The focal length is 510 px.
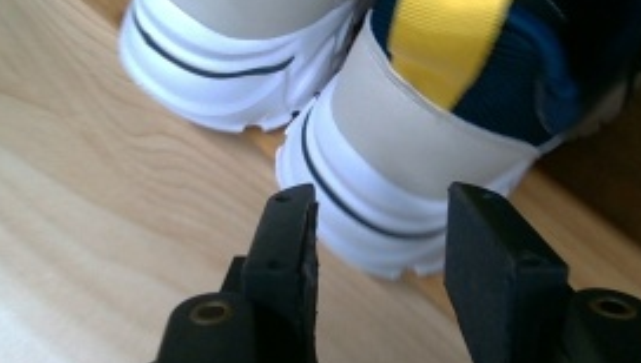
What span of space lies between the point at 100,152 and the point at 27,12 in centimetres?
8.1

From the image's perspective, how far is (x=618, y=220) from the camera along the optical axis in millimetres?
215

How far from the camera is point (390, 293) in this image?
0.647 ft

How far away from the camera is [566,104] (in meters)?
0.132

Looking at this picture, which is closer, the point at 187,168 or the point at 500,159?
the point at 500,159

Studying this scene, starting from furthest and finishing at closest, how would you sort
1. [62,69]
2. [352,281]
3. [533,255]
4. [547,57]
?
1. [62,69]
2. [352,281]
3. [547,57]
4. [533,255]

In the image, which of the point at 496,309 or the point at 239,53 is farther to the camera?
the point at 239,53

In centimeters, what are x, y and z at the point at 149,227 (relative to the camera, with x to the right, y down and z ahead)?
(-6.6, 1.8, 20.0)

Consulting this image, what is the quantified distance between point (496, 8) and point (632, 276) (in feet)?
0.486

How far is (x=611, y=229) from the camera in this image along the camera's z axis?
213mm

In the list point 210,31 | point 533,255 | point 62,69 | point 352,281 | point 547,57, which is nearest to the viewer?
point 533,255

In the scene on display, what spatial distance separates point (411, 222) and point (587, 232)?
0.095 metres

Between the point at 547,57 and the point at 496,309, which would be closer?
the point at 496,309

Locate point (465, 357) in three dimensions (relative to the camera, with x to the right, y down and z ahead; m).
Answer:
(0.055, 0.066, 0.189)

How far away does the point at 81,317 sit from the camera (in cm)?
18.4

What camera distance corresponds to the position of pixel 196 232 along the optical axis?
0.660 ft

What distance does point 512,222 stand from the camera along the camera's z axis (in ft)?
0.277

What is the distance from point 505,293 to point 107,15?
0.742 ft

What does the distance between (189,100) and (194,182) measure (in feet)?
0.122

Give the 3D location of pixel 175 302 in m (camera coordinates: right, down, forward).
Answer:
(-0.053, 0.044, 0.189)

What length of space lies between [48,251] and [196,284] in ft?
0.184

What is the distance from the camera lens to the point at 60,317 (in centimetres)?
18.4

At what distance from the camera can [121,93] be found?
224 millimetres
